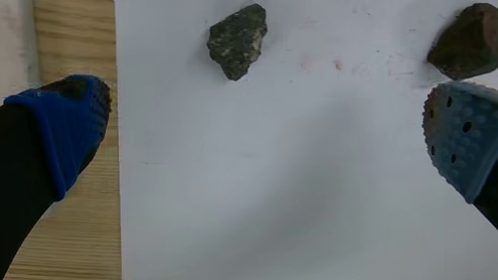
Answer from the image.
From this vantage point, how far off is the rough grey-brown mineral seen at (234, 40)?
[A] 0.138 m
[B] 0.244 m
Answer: [A]
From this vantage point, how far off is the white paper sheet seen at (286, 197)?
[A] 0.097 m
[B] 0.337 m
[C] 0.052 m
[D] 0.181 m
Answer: [D]
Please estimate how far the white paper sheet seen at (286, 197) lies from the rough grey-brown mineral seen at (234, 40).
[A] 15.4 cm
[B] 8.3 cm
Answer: [B]
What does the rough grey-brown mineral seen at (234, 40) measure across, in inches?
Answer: 0.9 in
